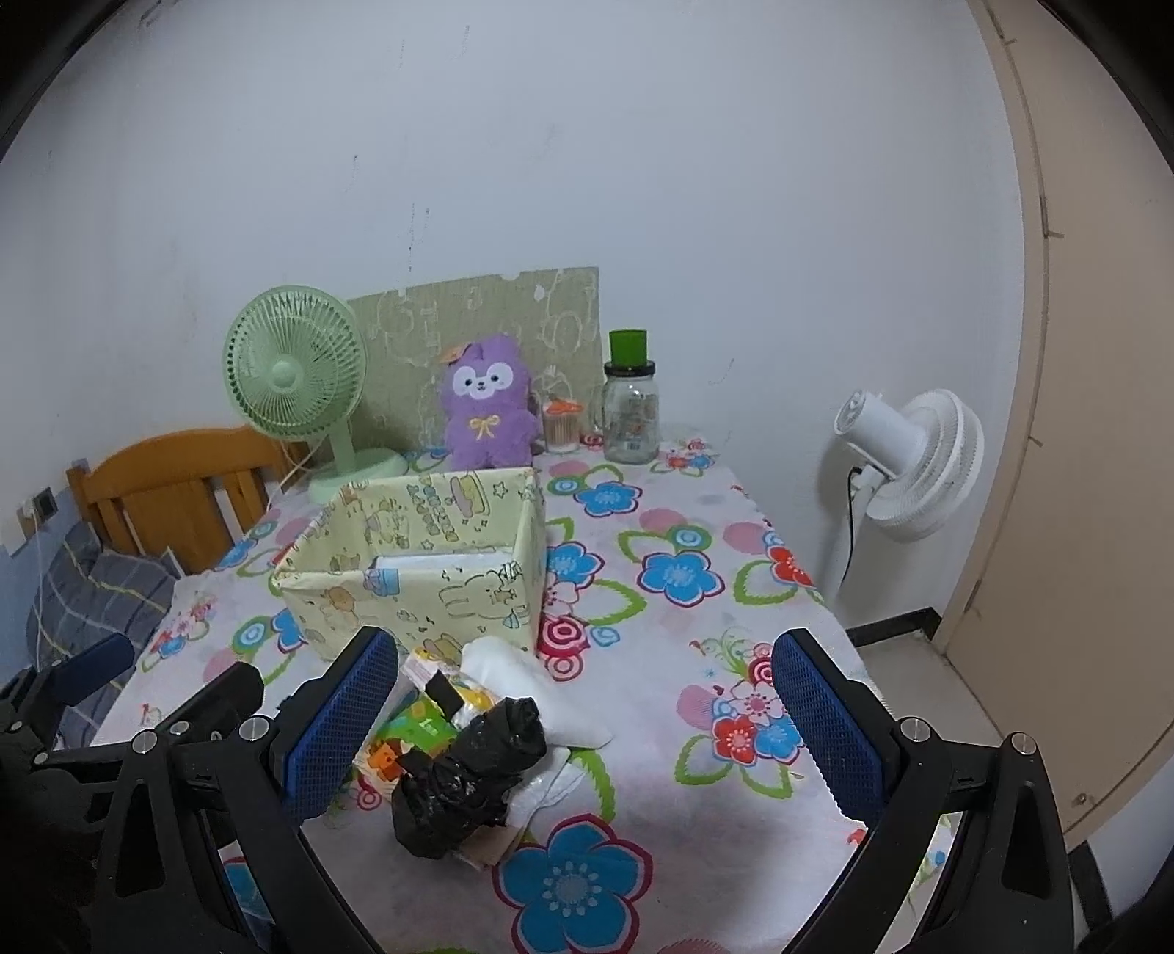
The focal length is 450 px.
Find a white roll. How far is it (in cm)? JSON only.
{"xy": [529, 683], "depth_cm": 25.5}
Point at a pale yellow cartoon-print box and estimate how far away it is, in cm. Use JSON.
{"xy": [412, 588], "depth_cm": 29.1}
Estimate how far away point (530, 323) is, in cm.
69.5
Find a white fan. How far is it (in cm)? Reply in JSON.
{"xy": [910, 463], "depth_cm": 62.4}
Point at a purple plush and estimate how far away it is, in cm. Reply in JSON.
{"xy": [489, 415], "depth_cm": 62.9}
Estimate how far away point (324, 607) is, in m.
0.292
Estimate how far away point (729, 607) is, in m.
0.375
